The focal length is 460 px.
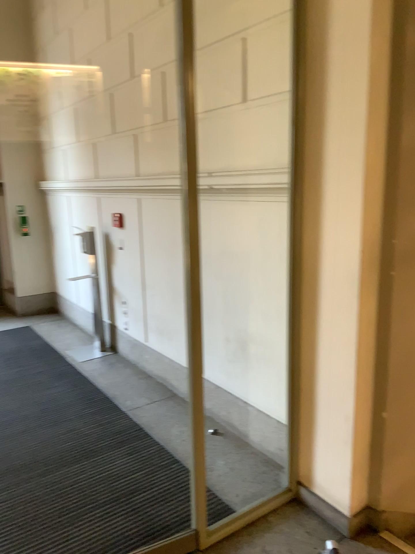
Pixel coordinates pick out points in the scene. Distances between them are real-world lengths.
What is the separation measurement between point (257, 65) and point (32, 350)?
3740 millimetres

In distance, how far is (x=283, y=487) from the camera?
2.62 meters

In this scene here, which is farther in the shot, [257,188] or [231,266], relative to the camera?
[231,266]

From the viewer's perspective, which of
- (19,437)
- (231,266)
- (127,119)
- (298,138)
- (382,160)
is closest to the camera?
(382,160)

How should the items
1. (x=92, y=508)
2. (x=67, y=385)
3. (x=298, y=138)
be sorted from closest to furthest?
(x=298, y=138), (x=92, y=508), (x=67, y=385)

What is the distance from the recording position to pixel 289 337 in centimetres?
249

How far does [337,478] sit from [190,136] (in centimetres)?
226

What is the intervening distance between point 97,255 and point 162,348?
125 centimetres

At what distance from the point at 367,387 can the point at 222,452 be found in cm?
121

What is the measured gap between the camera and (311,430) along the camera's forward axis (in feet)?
8.18

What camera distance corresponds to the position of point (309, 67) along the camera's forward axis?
222 centimetres

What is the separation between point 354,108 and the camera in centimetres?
205

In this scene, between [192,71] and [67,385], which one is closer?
[192,71]

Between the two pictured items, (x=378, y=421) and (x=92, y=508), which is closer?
(x=378, y=421)

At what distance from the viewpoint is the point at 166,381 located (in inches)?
159

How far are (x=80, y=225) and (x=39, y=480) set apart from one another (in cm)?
268

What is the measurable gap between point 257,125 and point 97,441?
236 centimetres

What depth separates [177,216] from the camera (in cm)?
369

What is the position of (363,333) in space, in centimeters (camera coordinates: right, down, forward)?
(75, 30, 220)

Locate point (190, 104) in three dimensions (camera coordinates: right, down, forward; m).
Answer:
(-0.11, -1.15, 3.17)

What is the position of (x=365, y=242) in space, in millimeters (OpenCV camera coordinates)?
(732, -131, 2119)

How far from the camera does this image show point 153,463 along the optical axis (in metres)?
2.94

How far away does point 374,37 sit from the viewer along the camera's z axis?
6.47 feet
